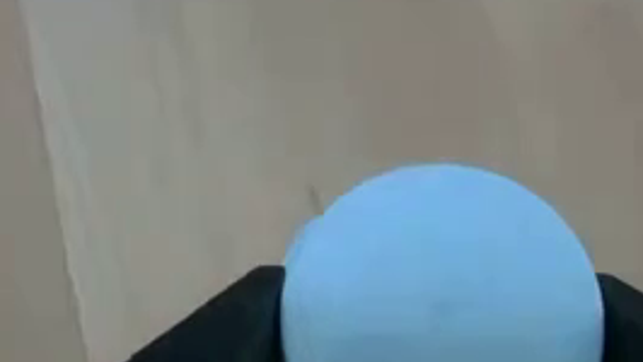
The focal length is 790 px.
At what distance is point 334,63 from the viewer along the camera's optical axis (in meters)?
0.243

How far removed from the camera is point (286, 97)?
0.241m

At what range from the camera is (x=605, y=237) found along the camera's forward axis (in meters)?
0.233

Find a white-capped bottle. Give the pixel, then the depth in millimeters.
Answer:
(441, 346), 93 millimeters

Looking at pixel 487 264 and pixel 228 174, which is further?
pixel 228 174

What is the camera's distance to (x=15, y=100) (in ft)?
0.793

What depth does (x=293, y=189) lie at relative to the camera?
0.236 m

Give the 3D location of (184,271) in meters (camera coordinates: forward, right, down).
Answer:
(0.233, -0.040, 0.026)

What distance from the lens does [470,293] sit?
9.4 cm

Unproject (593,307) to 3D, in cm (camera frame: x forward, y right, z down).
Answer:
(9.0, 3.2, 1.5)

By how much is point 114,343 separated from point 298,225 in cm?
6.3

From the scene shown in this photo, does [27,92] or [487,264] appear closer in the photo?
[487,264]

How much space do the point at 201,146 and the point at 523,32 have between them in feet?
0.349

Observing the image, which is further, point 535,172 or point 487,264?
point 535,172

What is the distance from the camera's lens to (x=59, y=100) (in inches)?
9.51

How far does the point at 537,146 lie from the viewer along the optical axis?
23.8 cm

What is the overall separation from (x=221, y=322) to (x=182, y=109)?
6.37 inches

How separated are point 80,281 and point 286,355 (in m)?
0.158
